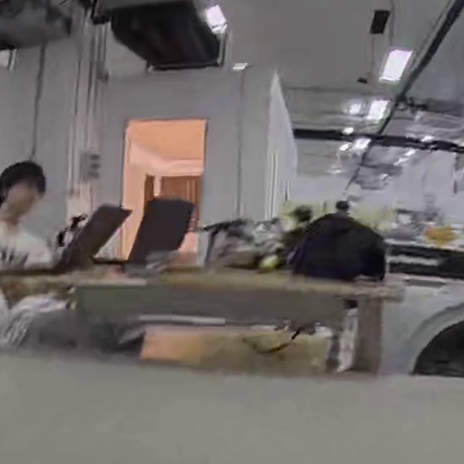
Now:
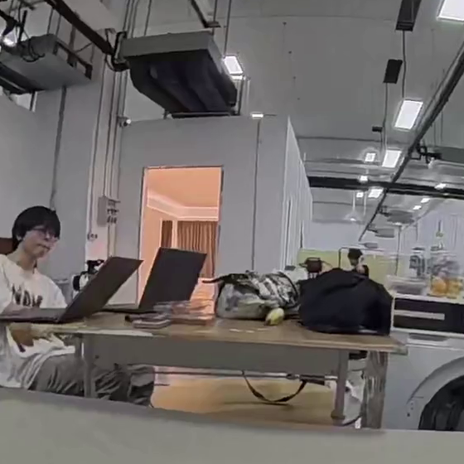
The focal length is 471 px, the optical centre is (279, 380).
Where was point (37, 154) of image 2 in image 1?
[16, 112]
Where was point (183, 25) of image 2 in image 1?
out of view
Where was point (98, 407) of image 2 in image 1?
[90, 360]
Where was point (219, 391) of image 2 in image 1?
[211, 342]
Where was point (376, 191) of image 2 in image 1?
[361, 143]
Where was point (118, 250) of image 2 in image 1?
[105, 203]
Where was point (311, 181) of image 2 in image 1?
[296, 133]
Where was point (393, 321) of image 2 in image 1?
[389, 267]
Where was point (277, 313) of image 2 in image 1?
[270, 260]
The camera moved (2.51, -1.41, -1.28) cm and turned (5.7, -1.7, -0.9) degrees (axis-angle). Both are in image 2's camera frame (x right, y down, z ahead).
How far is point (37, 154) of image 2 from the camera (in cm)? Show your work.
Same point in image 1: (16, 112)
Lens distortion: too large to triangulate
Depth by eye ≈ 509.9 cm
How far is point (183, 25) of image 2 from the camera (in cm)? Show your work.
Same point in image 1: out of view, so can't triangulate
Depth by eye ≈ 575.6 cm
